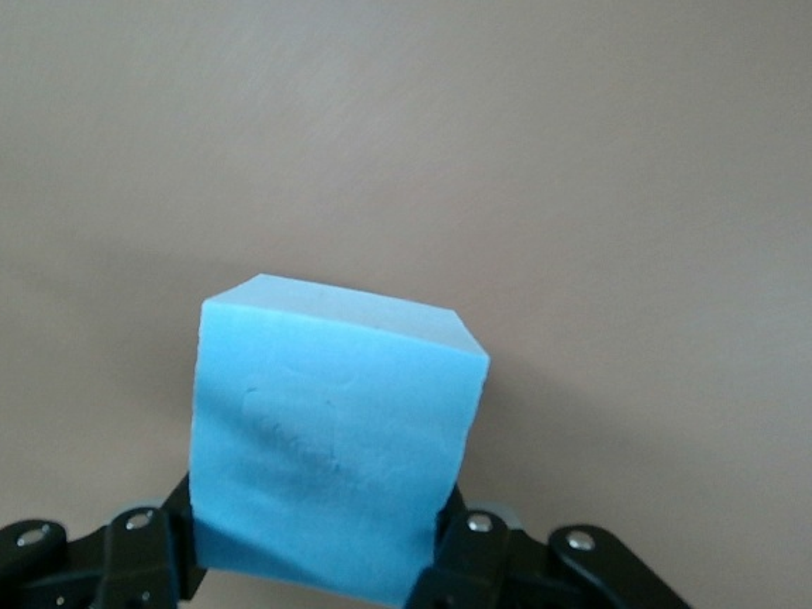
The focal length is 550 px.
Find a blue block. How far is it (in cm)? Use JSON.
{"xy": [337, 396], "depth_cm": 11.9}
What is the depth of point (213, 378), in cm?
11.9
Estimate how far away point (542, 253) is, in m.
0.196
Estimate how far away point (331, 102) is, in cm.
19.5
